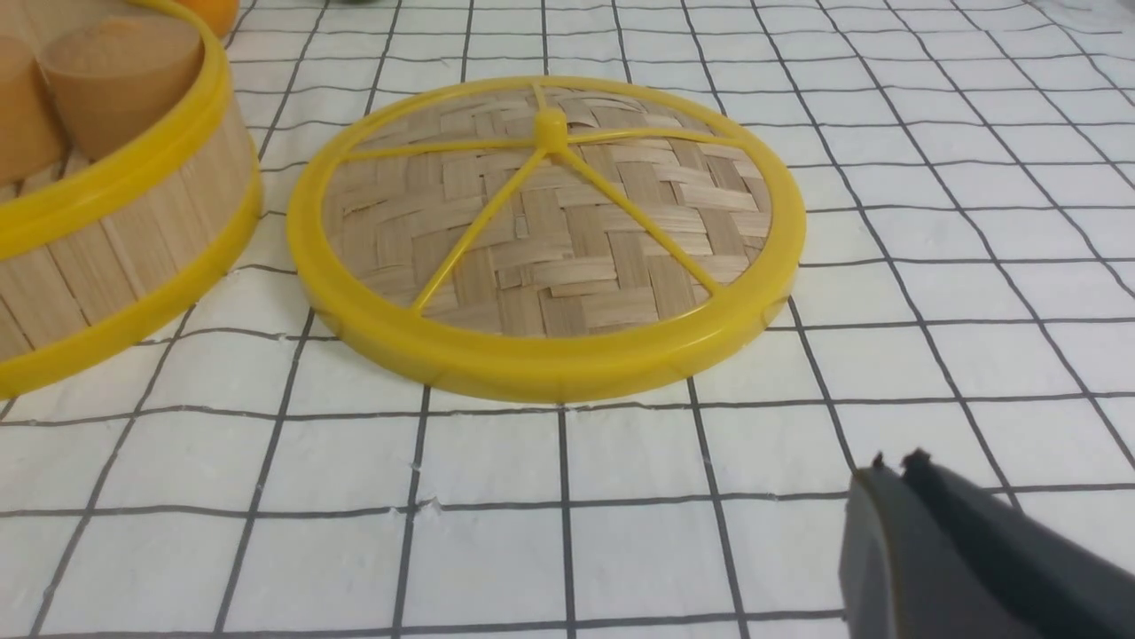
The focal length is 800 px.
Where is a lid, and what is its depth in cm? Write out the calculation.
Position in the image: (577, 240)
Edges: (323, 211), (771, 211)
Size in pixels = 771 − 323 = 448 px
Physical size ≈ 19.1 cm
Depth = focal length × physical size / size in pixels = 800 × 19.1 / 448 = 34.1 cm
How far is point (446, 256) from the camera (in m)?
0.311
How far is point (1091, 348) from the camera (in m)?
0.315
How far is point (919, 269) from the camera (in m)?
0.350
